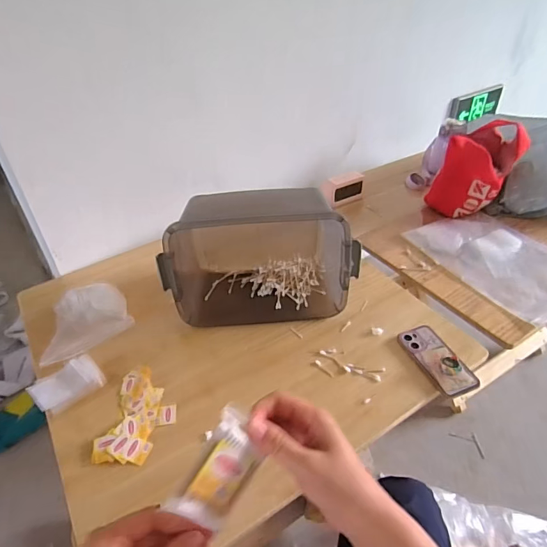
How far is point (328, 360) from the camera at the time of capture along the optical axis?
2.732 feet

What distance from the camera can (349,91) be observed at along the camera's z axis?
1442 millimetres

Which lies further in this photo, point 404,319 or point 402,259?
point 402,259

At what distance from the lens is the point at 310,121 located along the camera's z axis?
1401mm

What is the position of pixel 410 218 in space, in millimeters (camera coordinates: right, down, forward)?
(409, -165, 1243)

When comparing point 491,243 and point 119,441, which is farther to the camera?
point 491,243

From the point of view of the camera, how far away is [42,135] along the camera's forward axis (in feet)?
3.171

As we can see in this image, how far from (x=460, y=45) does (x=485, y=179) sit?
2.644 feet

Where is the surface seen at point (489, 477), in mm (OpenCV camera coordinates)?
(614, 581, 1186)

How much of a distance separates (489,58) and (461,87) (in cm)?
19.5

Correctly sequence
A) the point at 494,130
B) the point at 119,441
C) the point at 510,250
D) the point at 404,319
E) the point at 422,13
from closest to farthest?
the point at 119,441
the point at 404,319
the point at 510,250
the point at 494,130
the point at 422,13

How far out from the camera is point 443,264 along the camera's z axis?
1.084 metres

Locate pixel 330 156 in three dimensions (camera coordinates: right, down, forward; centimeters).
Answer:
(20.5, -42.6, 151.3)

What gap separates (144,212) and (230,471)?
0.971 meters

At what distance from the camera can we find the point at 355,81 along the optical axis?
1.432 metres

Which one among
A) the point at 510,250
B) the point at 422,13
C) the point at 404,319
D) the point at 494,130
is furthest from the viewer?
the point at 422,13

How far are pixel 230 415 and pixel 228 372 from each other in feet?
1.637

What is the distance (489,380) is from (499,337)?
577mm

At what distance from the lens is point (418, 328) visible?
886 millimetres

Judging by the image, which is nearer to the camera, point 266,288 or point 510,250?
point 266,288

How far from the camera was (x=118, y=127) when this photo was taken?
1069 millimetres

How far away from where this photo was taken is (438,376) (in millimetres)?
784

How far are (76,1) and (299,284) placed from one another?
0.781m
